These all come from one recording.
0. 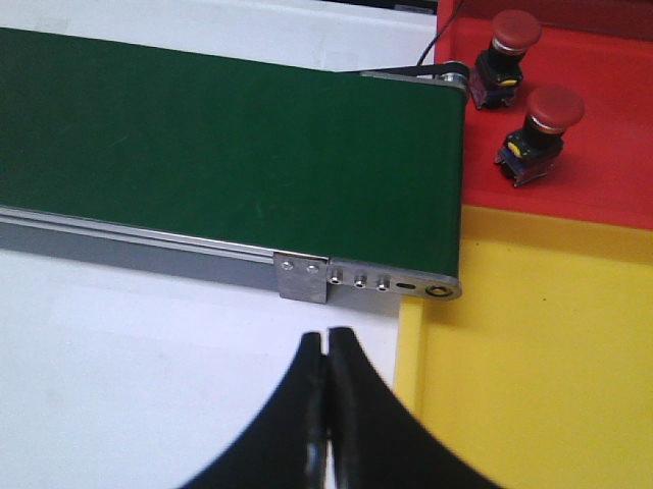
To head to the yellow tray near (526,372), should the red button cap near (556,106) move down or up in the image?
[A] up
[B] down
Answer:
[B] down
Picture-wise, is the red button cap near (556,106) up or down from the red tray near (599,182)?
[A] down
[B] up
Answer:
[B] up
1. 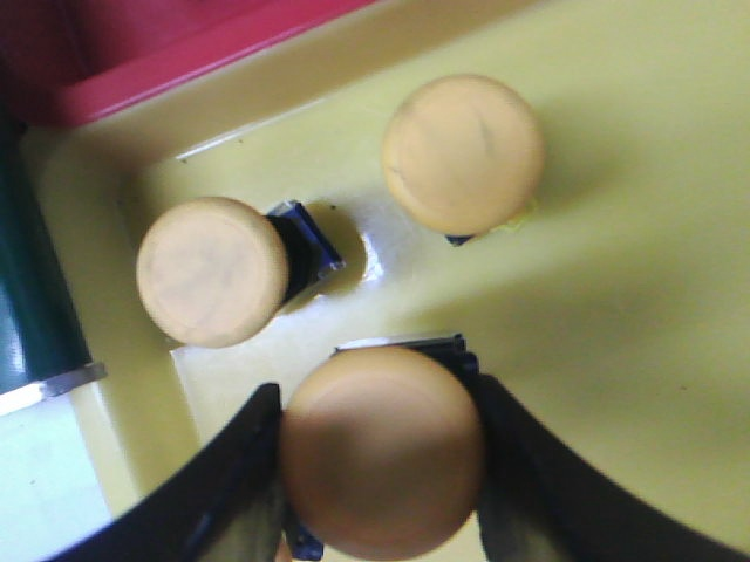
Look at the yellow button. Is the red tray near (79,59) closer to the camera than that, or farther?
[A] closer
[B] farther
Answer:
[B] farther
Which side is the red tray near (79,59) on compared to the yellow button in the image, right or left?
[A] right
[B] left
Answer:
[B] left
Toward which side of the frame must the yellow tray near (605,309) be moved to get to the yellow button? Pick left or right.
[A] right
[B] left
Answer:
[B] left
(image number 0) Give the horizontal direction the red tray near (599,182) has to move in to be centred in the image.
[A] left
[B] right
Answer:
[A] left
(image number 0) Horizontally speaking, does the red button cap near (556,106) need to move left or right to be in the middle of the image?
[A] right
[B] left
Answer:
[B] left
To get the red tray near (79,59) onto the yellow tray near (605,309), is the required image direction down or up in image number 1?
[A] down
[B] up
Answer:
[A] down
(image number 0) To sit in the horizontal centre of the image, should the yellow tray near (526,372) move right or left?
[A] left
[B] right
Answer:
[A] left
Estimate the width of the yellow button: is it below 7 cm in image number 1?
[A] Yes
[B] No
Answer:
[A] Yes
